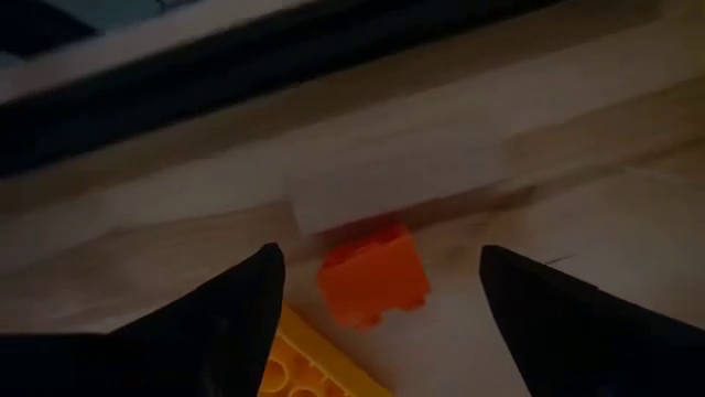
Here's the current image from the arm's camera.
From where the fingers are now, what move reaches the small orange brick? Give all three directions. Use a full sentence.
Answer:
The gripper-frame move from the fingertips to the small orange brick is 0.4 cm to the left, 0.4 cm down and 0.1 cm back.
